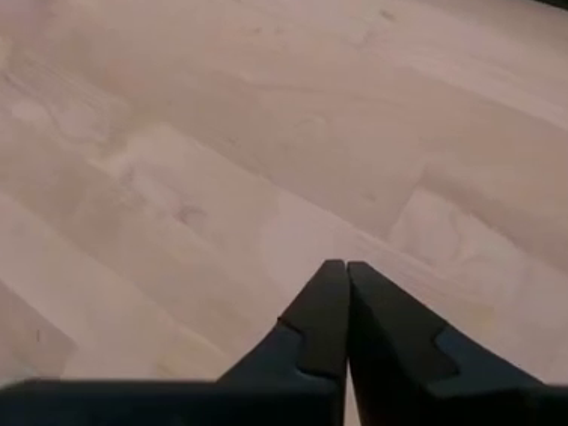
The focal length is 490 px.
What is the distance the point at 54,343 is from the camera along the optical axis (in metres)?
0.30

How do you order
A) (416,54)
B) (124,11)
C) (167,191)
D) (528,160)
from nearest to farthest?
(528,160), (416,54), (167,191), (124,11)

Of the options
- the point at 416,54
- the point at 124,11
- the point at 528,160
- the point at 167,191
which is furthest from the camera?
the point at 124,11

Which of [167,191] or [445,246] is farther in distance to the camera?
[167,191]

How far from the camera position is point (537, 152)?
24.3 centimetres

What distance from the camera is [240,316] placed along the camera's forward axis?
0.890 feet

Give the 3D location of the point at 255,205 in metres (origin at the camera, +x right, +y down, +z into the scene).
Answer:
(-0.016, -0.005, 0.283)

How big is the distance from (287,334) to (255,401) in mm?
35

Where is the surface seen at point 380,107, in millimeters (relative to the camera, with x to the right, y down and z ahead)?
(55, -60, 272)

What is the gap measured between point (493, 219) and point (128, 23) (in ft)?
0.90

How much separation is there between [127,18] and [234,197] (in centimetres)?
16.2

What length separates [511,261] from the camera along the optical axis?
9.29 inches

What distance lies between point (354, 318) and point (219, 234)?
0.675 ft

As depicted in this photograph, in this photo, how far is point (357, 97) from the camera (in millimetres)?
278

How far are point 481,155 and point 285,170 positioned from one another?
10.7 centimetres

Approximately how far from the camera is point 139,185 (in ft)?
1.01

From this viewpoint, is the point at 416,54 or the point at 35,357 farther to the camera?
the point at 35,357

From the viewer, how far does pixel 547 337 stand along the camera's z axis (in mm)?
225

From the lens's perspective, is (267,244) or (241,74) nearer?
(267,244)

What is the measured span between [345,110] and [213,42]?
104 millimetres

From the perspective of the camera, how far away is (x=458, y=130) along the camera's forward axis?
0.843 ft

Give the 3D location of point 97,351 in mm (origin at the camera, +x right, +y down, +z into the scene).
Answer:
(-109, 81, 293)

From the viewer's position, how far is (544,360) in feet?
0.73
